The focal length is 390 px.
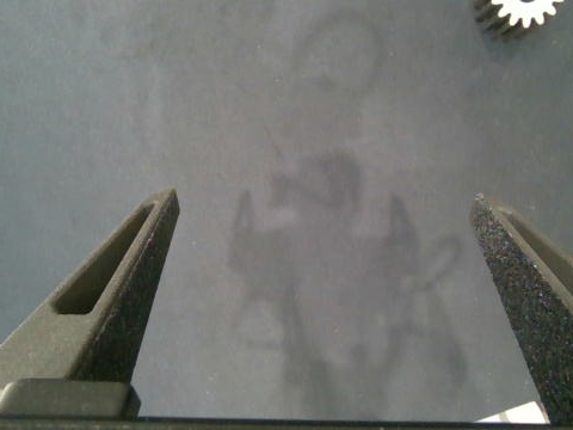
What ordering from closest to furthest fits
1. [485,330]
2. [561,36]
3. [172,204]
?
[172,204], [561,36], [485,330]

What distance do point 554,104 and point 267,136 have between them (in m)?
0.19

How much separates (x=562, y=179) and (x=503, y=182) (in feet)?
0.13

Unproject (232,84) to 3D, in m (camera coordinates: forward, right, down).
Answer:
(0.261, -0.037, -0.088)

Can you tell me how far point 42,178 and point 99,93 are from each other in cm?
7.4

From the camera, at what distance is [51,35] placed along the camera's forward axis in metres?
0.26

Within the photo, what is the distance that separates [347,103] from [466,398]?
236mm

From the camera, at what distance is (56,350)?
6.9 cm

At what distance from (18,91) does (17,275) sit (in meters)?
0.13

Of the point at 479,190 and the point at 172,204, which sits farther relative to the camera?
the point at 479,190

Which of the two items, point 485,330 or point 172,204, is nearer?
point 172,204

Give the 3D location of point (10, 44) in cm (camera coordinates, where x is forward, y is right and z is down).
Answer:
(26.4, -18.8, -11.6)

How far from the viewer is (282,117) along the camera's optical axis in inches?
10.38

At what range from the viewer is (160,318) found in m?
0.29

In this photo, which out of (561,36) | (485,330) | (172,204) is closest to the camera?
(172,204)

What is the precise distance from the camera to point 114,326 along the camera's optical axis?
7.9cm

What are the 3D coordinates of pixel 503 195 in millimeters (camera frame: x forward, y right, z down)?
(264, 150, -14)

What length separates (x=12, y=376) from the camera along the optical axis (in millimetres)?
65

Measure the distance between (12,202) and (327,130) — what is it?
0.23 m

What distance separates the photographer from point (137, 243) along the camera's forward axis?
9.6 cm

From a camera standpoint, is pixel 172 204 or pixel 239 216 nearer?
pixel 172 204

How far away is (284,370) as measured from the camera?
11.56 inches

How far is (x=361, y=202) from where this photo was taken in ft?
0.89
